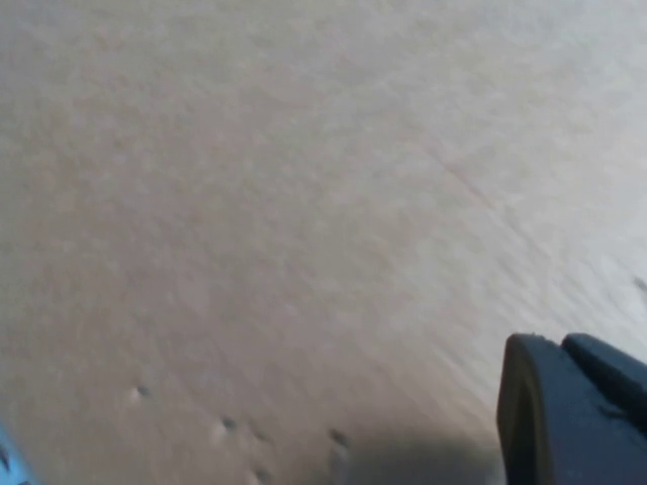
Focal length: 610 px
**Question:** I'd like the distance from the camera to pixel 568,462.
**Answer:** 7.0 cm

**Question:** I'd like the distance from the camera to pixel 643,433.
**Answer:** 8.0 cm

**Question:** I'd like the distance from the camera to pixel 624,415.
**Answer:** 8.4 cm

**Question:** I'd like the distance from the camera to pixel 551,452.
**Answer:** 7.3 cm

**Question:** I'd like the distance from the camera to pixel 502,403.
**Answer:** 11.8 cm

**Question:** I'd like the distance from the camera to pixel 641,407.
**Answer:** 8.6 cm

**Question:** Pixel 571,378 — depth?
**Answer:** 9.5 cm

